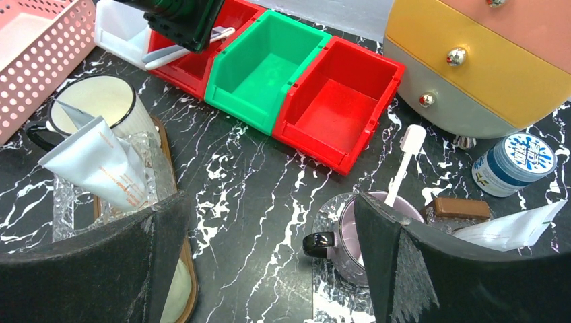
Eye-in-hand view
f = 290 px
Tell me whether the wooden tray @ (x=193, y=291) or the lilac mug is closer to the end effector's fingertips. The lilac mug
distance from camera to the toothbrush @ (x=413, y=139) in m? Around 0.281 m
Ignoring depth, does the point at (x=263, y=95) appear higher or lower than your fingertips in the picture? Higher
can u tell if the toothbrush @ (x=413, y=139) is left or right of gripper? Right
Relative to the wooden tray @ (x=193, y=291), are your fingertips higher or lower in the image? Higher
